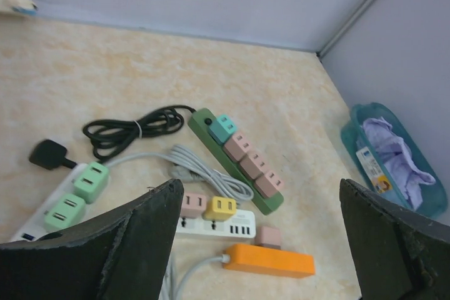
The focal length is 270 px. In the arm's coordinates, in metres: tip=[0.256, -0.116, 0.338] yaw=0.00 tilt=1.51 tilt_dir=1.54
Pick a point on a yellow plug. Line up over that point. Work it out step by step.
Yellow plug: pixel (221, 207)
Where the gripper would land: (153, 282)
Offset right in the image ≈ 0.065 m
Offset up in the image ≈ 0.099 m
Image right, in the arm's axes = (cos(yaw), sin(yaw)) = (cos(0.00), sin(0.00)) = (1.000, 0.000)
Image up, in the arm's axes = (-sin(yaw), cos(yaw)) = (0.000, 1.000)
Move = offset right · image right + offset up · image up = 0.065 · (1.000, 0.000) + 0.099 · (0.000, 1.000) = (0.065, 0.099) m
Goal = tip + move = (0.256, -0.116) + (0.065, 0.099) = (0.321, -0.017) m
Length of the move = √(0.065² + 0.099²) = 0.118 m
Lined up to begin with (within 0.02 m)? 0.118 ≥ 0.02, so no
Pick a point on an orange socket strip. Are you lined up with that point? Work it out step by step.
Orange socket strip: pixel (258, 259)
Where the gripper would land: (153, 282)
Offset right in the image ≈ 0.145 m
Offset up in the image ≈ 0.039 m
Image right, in the arm's axes = (cos(yaw), sin(yaw)) = (cos(0.00), sin(0.00)) = (1.000, 0.000)
Image up, in the arm's axes = (-sin(yaw), cos(yaw)) = (0.000, 1.000)
Move = offset right · image right + offset up · image up = 0.145 · (1.000, 0.000) + 0.039 · (0.000, 1.000) = (0.145, 0.039) m
Goal = tip + move = (0.256, -0.116) + (0.145, 0.039) = (0.401, -0.077) m
Length of the move = √(0.145² + 0.039²) = 0.150 m
Lined up (within 0.02 m)? 0.150 ≥ 0.02, so no
